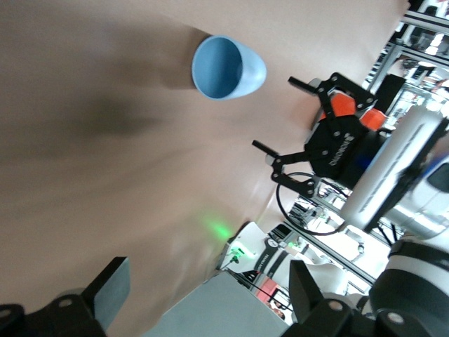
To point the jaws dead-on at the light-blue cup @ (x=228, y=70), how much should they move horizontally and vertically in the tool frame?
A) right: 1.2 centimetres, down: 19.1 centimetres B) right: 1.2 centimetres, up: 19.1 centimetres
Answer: B
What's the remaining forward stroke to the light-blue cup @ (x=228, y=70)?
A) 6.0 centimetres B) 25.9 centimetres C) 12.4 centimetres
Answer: B
